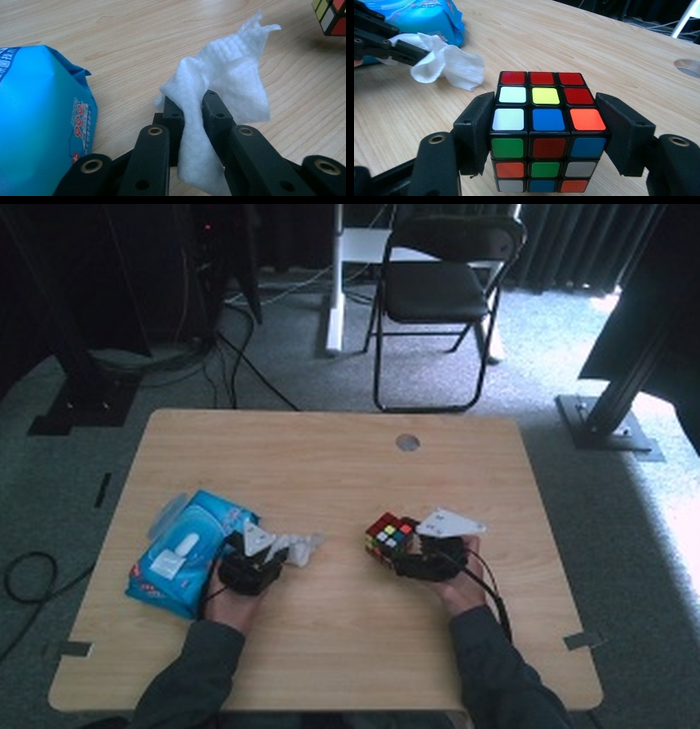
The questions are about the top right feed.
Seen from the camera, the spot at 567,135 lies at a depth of 0.071 meters.
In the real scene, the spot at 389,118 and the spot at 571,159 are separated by 0.206 meters, point to point.
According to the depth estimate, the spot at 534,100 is 0.084 meters from the camera.
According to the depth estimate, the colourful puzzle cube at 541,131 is 0.070 meters from the camera.
